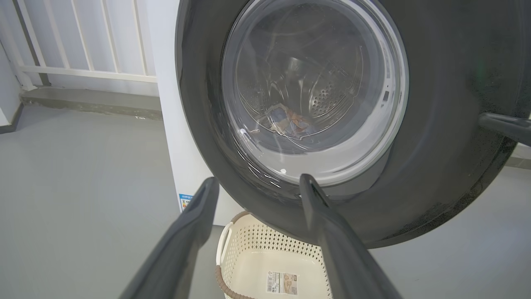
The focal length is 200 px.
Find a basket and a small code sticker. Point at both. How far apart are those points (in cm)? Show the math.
Basket: pixel (270, 265), depth ≈ 52.2 cm
Small code sticker: pixel (281, 280), depth ≈ 48.9 cm
Gap in the image plane ≈ 3.2 cm
Depth gap = 52.2 - 48.9 = 3.3 cm
Straight-line distance = sqrt(gap in the image plane^2 + depth gap^2) = sqrt(3.2^2 + 3.3^2) = 4.6 cm
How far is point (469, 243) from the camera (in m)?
0.628
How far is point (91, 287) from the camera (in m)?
0.436
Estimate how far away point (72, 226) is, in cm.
56.3
